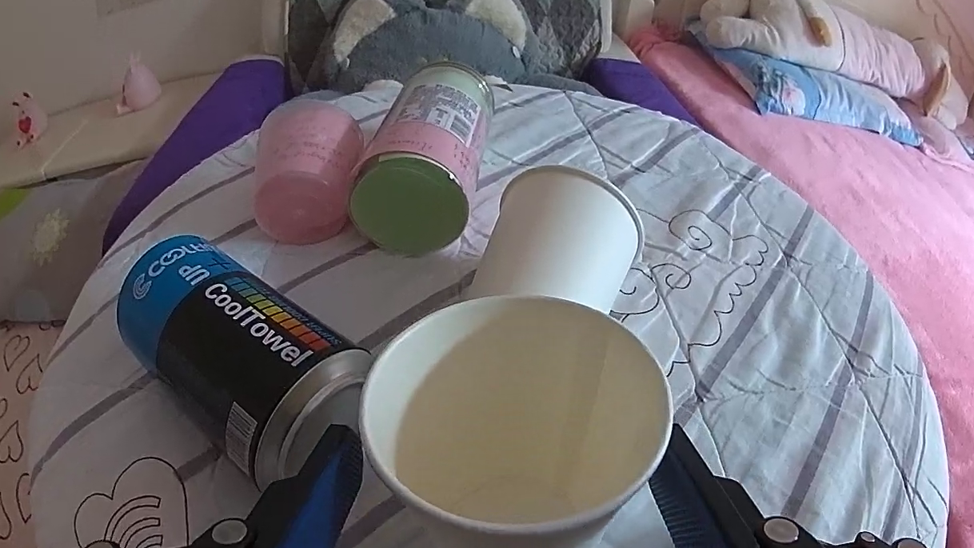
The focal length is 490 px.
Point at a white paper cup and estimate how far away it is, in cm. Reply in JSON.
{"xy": [567, 236], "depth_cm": 20.1}
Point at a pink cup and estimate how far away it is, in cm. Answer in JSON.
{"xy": [309, 142], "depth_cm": 24.9}
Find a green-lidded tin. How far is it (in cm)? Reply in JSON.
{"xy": [416, 174], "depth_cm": 23.3}
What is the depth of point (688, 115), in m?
0.769
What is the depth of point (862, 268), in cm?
30.0
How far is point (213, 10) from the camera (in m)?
0.917
